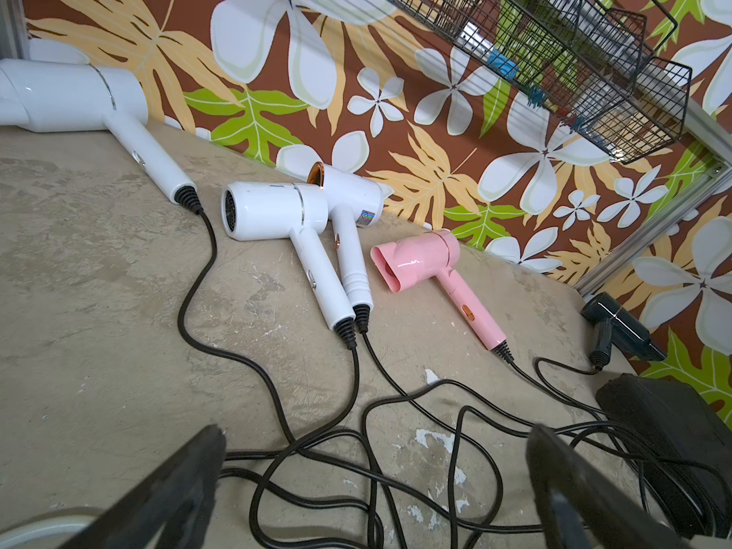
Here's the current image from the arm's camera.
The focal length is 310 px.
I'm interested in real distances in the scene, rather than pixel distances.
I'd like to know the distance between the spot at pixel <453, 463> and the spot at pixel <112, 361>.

31.1cm

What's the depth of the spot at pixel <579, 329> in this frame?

64.5cm

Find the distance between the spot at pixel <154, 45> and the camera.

45.3cm

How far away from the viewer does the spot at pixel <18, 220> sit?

28.9cm

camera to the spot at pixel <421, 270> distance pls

43.9cm

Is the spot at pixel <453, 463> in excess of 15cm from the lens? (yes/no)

yes

